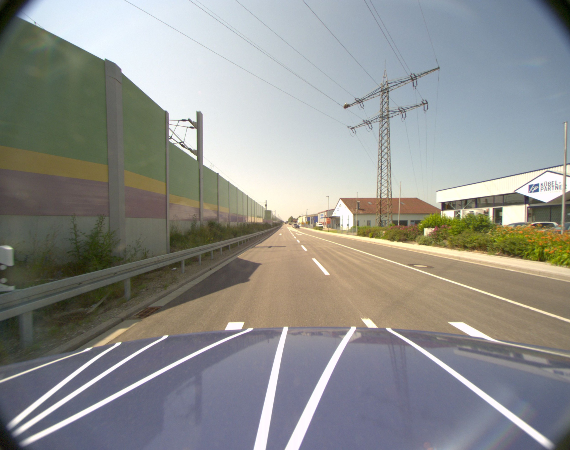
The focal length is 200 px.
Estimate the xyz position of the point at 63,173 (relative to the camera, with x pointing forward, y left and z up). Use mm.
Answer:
(5125, 5714, 1376)

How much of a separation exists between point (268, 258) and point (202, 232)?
638cm

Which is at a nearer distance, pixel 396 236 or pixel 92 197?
pixel 92 197

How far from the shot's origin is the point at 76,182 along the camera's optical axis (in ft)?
17.5

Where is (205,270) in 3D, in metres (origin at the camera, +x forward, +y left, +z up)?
(7.56, 3.05, -1.62)

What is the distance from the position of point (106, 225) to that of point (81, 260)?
108 cm

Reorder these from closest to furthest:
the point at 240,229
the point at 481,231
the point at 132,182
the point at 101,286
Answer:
the point at 101,286 < the point at 132,182 < the point at 481,231 < the point at 240,229

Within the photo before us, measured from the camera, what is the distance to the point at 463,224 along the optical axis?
497 inches

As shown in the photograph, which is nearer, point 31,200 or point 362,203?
point 31,200

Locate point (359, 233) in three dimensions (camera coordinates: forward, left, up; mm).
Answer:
(26793, -9770, -811)

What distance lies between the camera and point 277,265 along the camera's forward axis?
8329mm

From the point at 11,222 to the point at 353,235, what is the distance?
88.9 feet

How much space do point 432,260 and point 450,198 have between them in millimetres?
31615

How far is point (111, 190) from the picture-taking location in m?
5.94

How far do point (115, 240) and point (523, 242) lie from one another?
51.6 ft

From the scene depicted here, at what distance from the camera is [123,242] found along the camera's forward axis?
632 centimetres

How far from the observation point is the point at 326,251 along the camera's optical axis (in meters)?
12.0

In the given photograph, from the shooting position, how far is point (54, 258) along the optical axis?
4.96 meters

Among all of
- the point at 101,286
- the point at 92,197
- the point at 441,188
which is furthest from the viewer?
the point at 441,188

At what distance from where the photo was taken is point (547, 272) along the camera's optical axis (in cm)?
693

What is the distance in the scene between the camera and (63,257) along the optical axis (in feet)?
16.9

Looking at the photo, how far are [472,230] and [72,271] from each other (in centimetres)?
1789

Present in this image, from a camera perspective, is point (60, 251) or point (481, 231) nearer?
point (60, 251)
